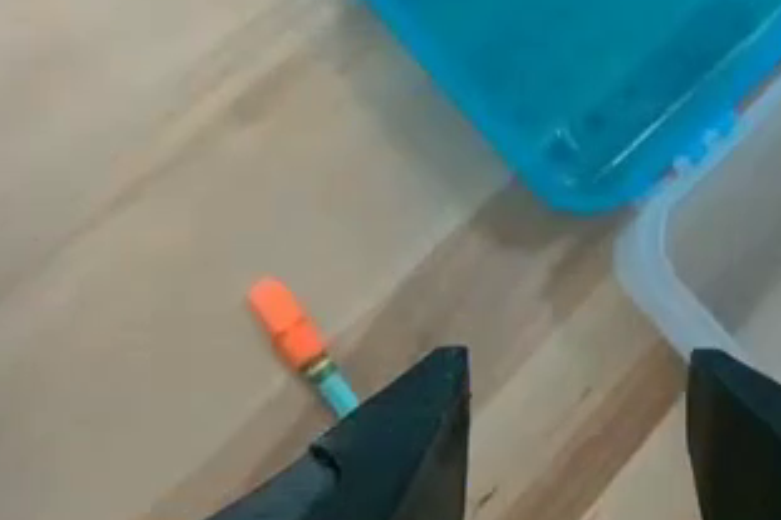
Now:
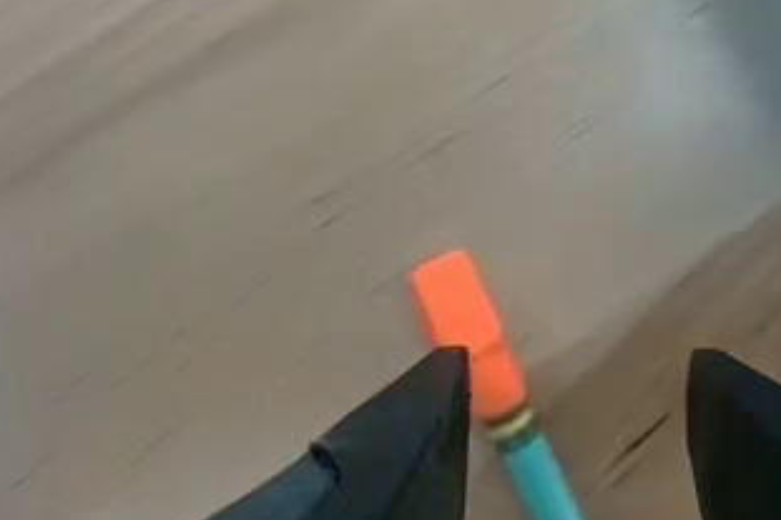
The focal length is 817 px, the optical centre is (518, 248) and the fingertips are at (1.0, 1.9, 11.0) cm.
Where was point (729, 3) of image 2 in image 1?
[397, 131]
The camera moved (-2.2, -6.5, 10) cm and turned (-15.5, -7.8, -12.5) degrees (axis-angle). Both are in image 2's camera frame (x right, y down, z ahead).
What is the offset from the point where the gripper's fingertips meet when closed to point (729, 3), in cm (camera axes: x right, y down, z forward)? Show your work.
Match in image 1: (397, 131)
Lens distortion: small
With the camera's turn undone = (397, 131) rotated by (15.5, 7.8, 12.5) degrees = (559, -120)
Shift in x = 559 - 729 = -170 px
Pixels from centre = 559 - 518 = 41 px
Depth = (focal length * move right - pixels from centre * move ahead) / shift = (817 * (-2.2) - 41 * 10) / (-170) = (-1797.4 - 410) / (-170) = -2207.4 / (-170) = 13.0 cm
Right of the camera = (x - centre x) * depth / focal length = (729 - 518) * 13.0 / 817 = 3.4 cm
Down from the camera = (y - centre y) * depth / focal length = (3 - 248) * 13.0 / 817 = -3.9 cm
From the fingertips = (right, down, depth) - fingertips = (3.4, -3.9, 13.0) - (1.0, 1.9, 11.0) = (2.4, -5.8, 2.0) cm
Would the fingertips close on that exact spot? no
